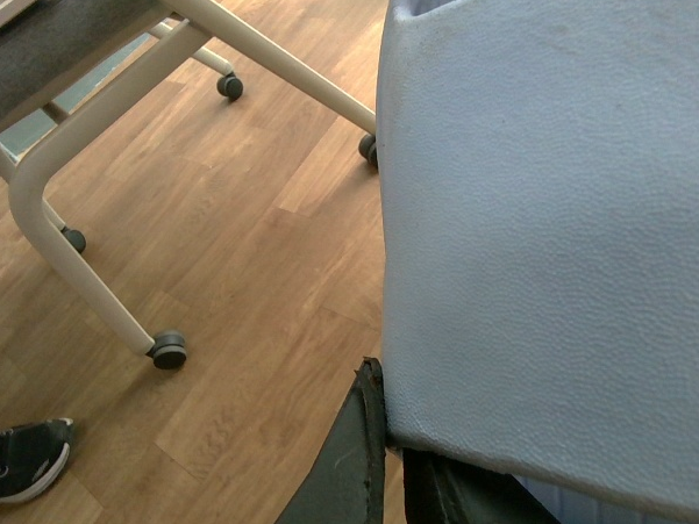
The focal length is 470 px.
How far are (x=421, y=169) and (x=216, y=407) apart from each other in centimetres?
63.9

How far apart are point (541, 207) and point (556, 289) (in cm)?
1.1

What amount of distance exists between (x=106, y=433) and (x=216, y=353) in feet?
0.69

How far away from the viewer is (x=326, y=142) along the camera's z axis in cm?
87.6

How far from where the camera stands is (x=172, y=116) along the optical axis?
114.1cm

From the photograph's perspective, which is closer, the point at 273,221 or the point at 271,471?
the point at 271,471

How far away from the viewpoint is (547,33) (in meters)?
0.07

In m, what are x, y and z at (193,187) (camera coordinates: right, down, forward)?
(-0.319, -0.152, 0.949)

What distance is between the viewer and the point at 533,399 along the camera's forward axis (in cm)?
6.0

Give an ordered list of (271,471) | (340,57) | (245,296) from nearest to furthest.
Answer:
(271,471) < (245,296) < (340,57)

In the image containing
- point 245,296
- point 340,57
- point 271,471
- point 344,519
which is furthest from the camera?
point 340,57

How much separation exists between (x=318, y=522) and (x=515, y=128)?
0.194 ft

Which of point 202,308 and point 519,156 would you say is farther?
point 202,308

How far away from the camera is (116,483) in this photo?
25.07 inches

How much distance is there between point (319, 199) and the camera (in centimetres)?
79.8

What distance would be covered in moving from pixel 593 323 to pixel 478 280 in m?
0.01

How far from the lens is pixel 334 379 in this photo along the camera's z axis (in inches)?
23.59

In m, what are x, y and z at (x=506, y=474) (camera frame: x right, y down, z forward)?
(0.022, 0.030, 0.064)

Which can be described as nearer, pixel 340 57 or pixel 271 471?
pixel 271 471

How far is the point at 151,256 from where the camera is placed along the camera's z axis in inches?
34.59

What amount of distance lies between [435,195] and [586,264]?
0.02 metres

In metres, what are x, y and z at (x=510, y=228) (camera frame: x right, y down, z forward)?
(0.022, -0.005, 0.063)

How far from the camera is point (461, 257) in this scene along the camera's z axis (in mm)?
67
